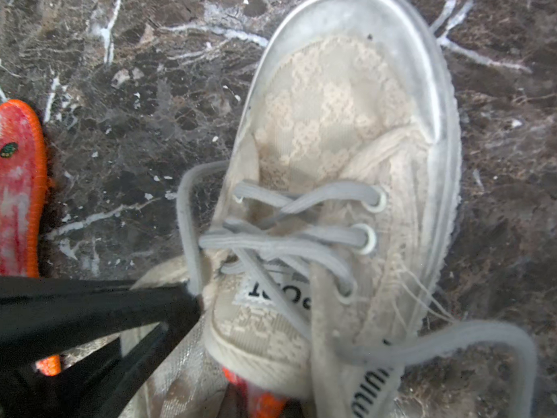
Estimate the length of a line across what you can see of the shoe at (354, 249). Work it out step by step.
Physical size ≈ 9.3 cm
Opposite edges: (202, 297), (454, 218)
Size in pixels = √((454 − 202)² + (297 − 218)²) = 264 px
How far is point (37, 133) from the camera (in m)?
0.219
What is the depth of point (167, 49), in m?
0.202
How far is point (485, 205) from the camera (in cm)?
14.0
